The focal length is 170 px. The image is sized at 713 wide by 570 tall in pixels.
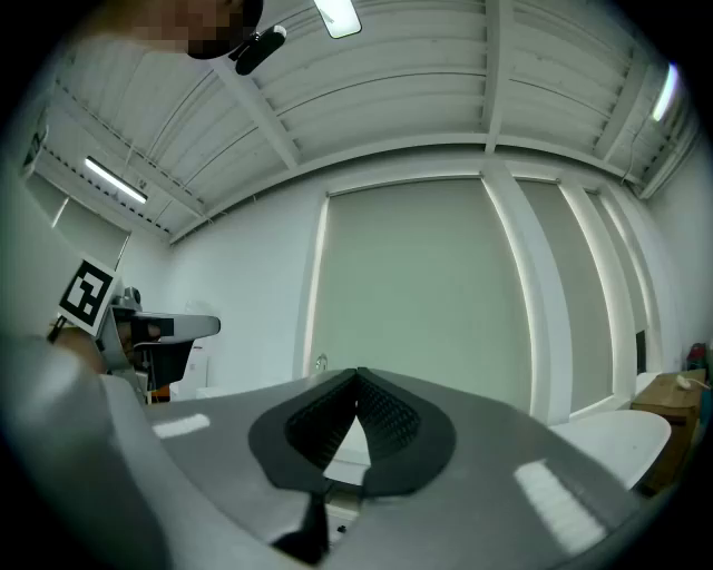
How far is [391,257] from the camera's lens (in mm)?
1231

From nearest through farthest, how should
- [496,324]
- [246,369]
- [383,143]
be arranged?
[496,324], [246,369], [383,143]

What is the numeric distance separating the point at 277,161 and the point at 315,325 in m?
1.784

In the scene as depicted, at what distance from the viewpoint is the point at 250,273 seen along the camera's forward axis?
138.5 cm

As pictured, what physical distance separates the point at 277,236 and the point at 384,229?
956mm

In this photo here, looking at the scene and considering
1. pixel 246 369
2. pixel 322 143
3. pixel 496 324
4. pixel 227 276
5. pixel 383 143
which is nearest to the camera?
pixel 496 324

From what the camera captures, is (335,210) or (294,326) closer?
(294,326)

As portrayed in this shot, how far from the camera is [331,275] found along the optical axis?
132.1cm

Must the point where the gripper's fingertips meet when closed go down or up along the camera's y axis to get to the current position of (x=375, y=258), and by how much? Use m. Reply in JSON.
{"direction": "up", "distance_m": 0.248}

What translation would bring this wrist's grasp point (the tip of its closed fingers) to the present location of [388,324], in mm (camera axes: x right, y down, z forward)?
(204, 209, 971)

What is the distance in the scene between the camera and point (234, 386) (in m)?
1.060

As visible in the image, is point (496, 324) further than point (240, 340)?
No

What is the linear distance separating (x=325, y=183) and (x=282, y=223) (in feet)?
1.919

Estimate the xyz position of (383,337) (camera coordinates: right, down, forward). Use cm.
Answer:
(16.6, 34.6, 105.7)

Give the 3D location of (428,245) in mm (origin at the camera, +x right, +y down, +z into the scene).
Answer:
(521, -290, 1182)

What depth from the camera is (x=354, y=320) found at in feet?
3.768

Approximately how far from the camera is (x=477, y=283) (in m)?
0.997

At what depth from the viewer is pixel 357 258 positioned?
1308mm

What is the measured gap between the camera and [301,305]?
1.139 metres

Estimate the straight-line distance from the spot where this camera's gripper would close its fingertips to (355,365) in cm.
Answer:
105.2

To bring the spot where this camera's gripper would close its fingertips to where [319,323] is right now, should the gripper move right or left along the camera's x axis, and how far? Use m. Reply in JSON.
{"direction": "left", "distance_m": 0.281}

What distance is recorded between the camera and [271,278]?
127.9cm

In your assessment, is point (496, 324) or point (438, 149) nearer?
point (496, 324)

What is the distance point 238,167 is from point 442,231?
2292 mm

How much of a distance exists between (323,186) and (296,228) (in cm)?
56.2

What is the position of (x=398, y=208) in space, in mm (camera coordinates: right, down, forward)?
(347, -656, 1365)

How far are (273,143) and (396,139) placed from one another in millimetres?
1089
